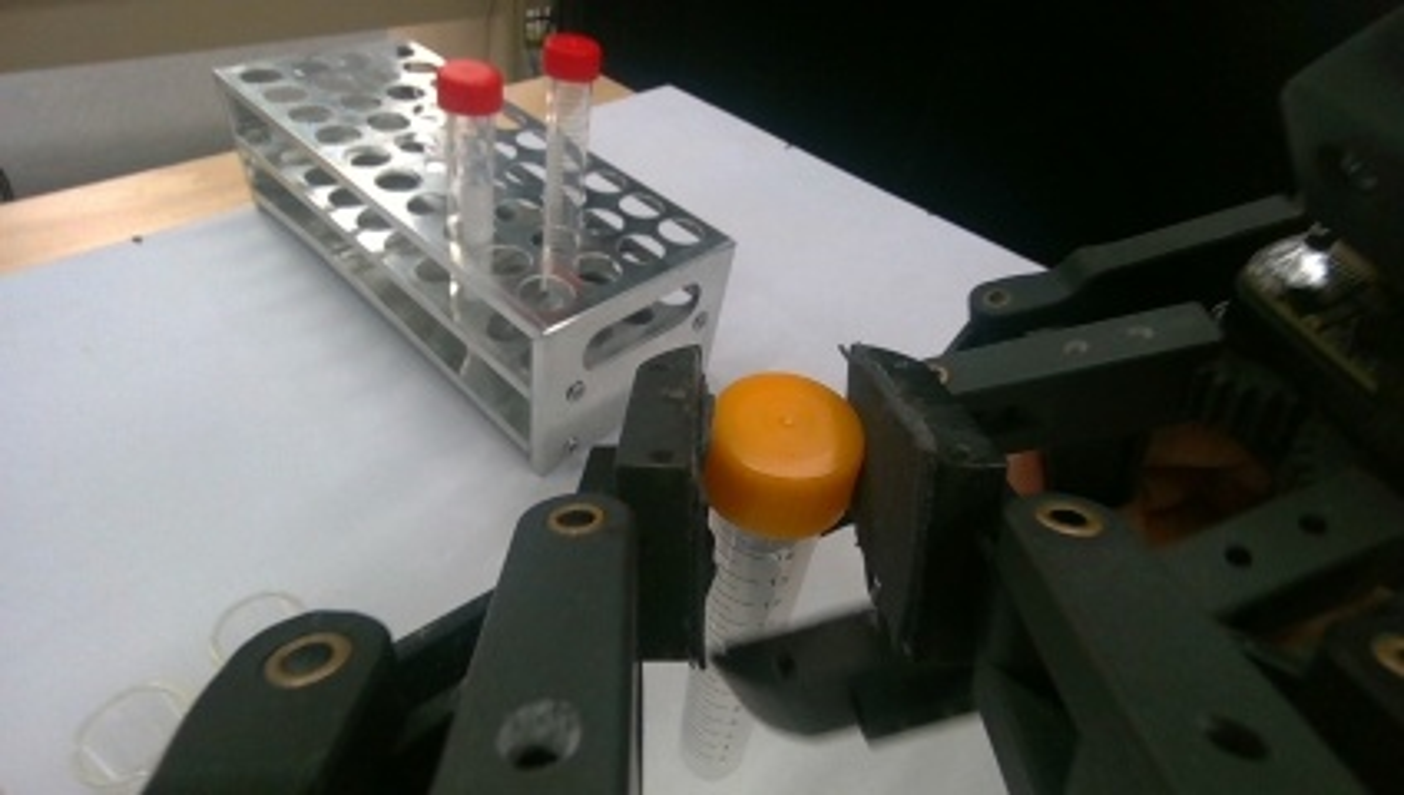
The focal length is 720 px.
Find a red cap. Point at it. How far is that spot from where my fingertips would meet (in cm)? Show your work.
Where the fingertips would meet: pixel (766, 410), depth ≈ 11.2 cm
Red cap: pixel (471, 77), depth ≈ 22.7 cm
Ahead = object depth - fingertip depth = 22.7 - 11.2 = 11.5 cm
Right of the fingertips ≈ -8.3 cm
Down from the fingertips ≈ -10.4 cm
Distance = √(ahead² + right² + down²) = √(11.5² + (-8.3)² + (-10.4)²) = 17.6 cm
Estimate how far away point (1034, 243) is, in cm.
103.1
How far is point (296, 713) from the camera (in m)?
0.05
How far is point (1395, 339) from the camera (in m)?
0.10
